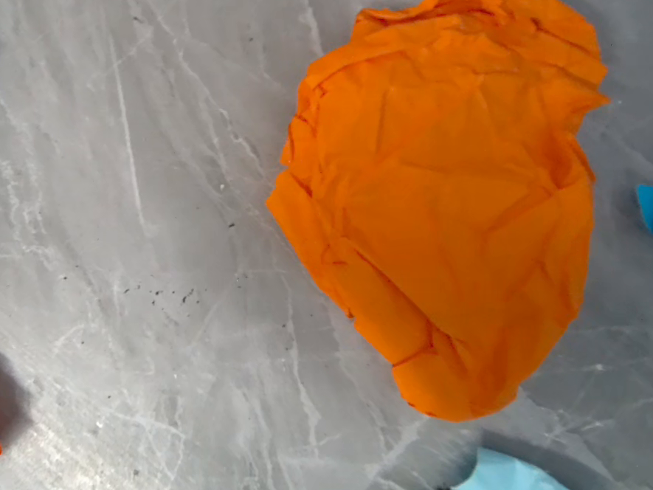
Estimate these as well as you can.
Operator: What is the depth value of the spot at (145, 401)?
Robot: 169 millimetres
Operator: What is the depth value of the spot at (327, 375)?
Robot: 178 millimetres
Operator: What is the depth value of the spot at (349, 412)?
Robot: 180 millimetres
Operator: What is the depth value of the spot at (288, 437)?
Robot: 177 millimetres
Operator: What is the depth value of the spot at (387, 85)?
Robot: 152 millimetres
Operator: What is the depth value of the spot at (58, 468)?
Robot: 165 millimetres
